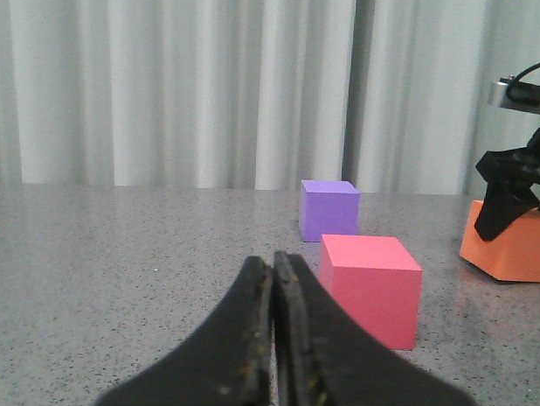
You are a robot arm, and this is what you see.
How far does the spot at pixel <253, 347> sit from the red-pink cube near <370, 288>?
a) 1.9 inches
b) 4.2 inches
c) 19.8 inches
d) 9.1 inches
d)
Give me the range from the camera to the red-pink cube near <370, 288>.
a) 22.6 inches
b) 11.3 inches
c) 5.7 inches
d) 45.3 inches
b)
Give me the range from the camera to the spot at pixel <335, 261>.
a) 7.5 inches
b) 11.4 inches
b)
